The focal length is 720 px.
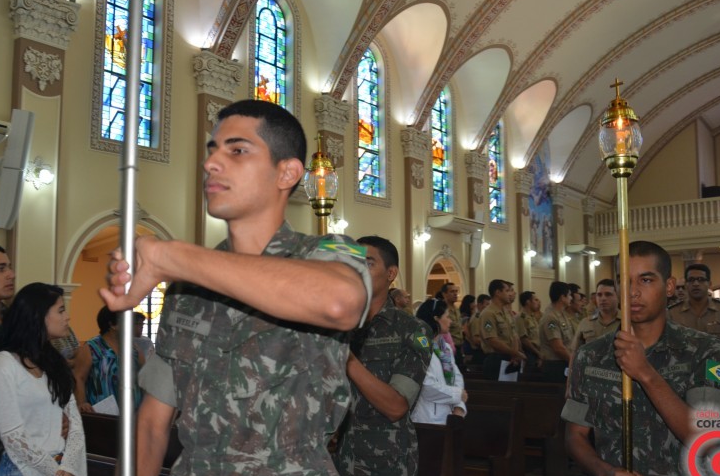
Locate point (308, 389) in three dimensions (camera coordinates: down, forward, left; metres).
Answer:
(0.28, 1.33, 0.09)

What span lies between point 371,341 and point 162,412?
1543mm

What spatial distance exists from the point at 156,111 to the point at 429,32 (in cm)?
559

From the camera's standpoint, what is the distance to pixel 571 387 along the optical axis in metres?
2.58

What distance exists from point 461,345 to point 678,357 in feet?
23.8

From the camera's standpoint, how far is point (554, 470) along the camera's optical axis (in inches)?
224

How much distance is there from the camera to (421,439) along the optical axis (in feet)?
13.5

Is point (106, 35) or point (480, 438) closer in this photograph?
point (480, 438)

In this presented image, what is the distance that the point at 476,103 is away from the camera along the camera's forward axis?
1475 cm

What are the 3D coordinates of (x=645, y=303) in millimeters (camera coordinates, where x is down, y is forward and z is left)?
(216, 2382, -939)

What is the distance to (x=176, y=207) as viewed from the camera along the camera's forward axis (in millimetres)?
9183

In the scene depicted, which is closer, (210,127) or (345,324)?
(345,324)

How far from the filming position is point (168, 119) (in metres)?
9.06

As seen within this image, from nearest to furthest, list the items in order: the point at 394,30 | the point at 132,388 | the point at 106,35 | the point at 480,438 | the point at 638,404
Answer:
the point at 132,388 → the point at 638,404 → the point at 480,438 → the point at 106,35 → the point at 394,30

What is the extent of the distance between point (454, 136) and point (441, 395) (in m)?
10.8

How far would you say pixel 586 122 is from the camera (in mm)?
17706

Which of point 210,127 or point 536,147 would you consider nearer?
point 210,127

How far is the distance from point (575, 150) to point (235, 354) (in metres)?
17.7

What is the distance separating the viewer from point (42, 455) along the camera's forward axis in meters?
2.53

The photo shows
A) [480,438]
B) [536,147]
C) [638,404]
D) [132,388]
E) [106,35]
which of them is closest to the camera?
[132,388]

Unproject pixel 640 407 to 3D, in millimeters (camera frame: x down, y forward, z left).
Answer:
(552, 2351, -912)

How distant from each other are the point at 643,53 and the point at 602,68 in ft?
4.75

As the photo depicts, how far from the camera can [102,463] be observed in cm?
299
